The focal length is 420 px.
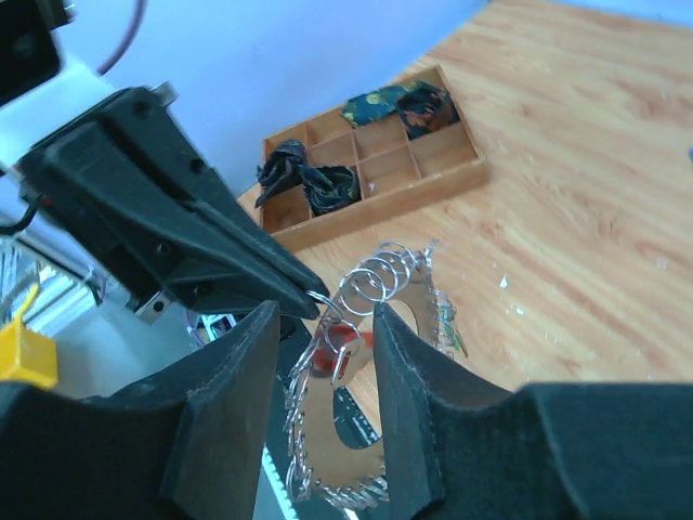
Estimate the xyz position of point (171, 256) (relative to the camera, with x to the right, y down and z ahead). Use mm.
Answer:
(-82, -1, 201)

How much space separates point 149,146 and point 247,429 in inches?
5.13

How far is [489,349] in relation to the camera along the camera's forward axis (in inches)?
18.36

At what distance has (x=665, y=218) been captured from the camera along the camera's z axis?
0.471 m

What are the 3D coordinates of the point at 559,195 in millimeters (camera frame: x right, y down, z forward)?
(279, -80, 540)

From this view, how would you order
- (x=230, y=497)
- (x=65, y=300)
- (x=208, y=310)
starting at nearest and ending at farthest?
(x=230, y=497) → (x=208, y=310) → (x=65, y=300)

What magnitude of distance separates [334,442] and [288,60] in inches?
28.76

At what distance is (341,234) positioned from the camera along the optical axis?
2.118 feet

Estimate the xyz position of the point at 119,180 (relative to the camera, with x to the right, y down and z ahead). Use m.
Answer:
(-0.090, -0.031, 0.168)

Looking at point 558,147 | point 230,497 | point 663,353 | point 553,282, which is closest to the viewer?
point 230,497

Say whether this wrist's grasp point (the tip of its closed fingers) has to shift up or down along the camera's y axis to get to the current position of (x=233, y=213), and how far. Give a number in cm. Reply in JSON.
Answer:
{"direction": "up", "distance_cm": 3.8}

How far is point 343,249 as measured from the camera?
63.2cm

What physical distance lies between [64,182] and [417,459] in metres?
0.171

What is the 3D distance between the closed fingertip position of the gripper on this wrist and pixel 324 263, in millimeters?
482

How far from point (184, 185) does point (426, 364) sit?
13.6 cm

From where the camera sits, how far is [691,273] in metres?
0.430

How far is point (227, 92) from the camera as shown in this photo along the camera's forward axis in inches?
29.70

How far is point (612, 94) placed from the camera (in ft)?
1.960

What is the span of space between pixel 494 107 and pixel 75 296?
859 mm

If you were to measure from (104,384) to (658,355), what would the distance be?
2.440 feet

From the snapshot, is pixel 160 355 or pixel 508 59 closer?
pixel 160 355

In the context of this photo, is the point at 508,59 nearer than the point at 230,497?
No

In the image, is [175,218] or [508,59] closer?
[175,218]

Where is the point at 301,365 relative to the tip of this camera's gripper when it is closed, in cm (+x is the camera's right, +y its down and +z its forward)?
(-1.2, 2.9, 3.9)

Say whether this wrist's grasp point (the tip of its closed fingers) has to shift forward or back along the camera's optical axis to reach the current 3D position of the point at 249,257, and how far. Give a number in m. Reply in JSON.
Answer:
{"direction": "forward", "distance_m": 0.031}

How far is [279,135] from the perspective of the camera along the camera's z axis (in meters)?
0.789

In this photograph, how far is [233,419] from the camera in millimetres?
87
